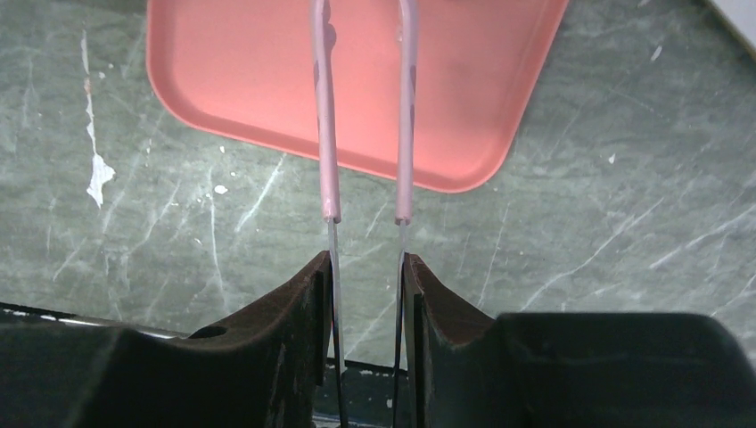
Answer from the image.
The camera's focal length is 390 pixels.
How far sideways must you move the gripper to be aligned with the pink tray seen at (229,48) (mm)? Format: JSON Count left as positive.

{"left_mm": 87}

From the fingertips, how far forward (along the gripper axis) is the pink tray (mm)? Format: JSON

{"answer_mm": 140}

